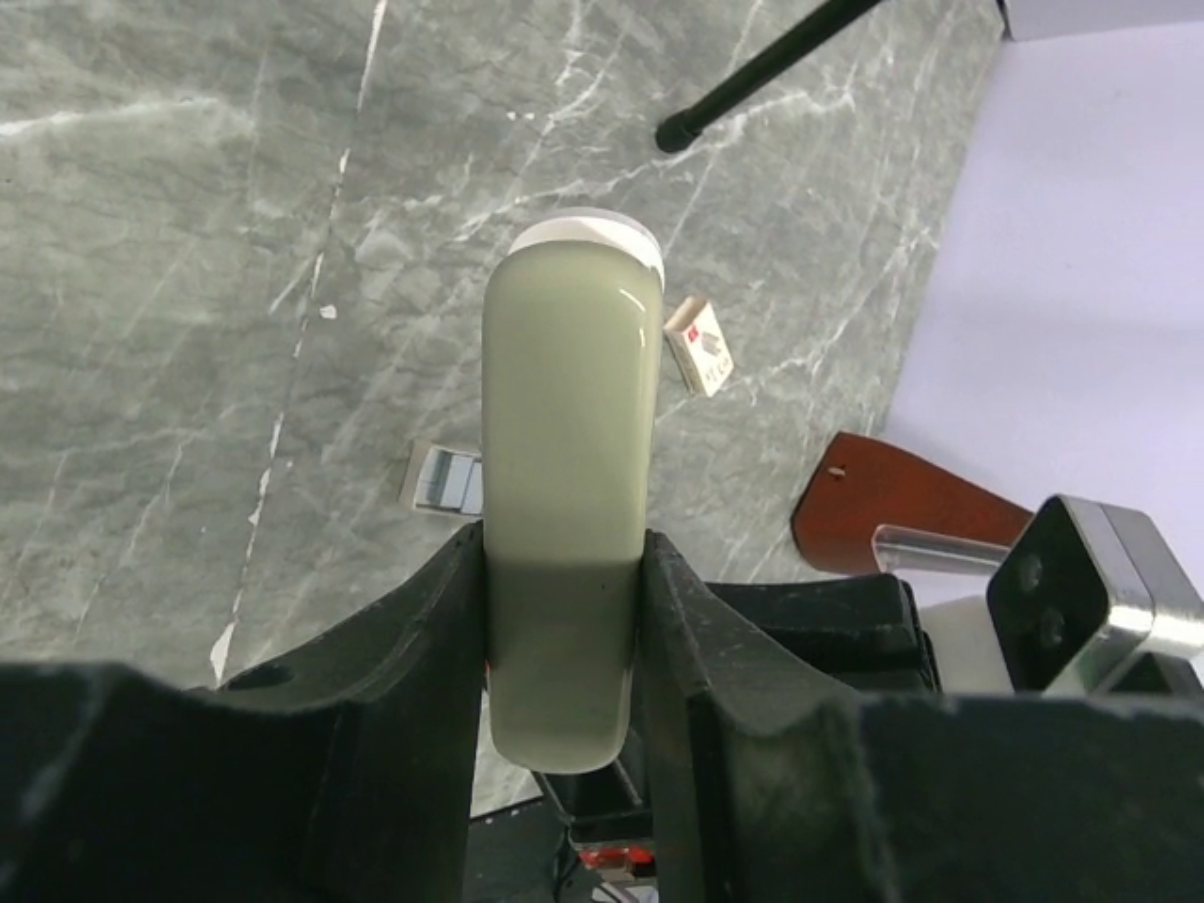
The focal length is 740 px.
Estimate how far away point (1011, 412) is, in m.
0.70
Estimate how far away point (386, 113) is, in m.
0.28
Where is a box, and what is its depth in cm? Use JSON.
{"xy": [697, 337], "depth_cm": 43.6}
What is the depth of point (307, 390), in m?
0.29
